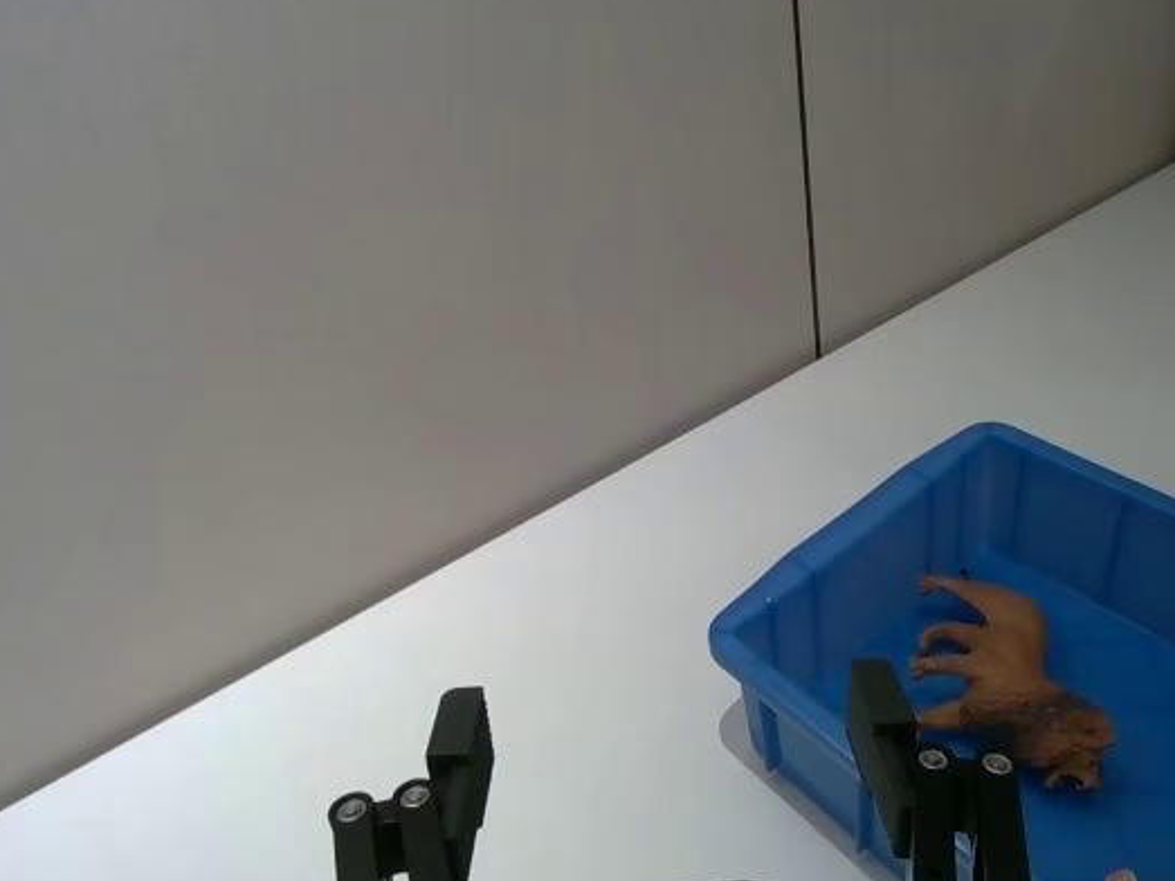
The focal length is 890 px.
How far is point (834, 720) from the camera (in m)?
0.28
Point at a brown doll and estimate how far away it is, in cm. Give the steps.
Position in the image: (1057, 733)
Opposite edges: (922, 636), (1114, 730)
Size in pixels = √((1114 − 922)² + (730 − 636)²) = 214 px
Physical size ≈ 8.1 cm
Distance = focal length × physical size / size in pixels = 890 × 8.1 / 214 = 33.7 cm
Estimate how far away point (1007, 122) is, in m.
0.61
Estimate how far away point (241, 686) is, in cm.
41.9
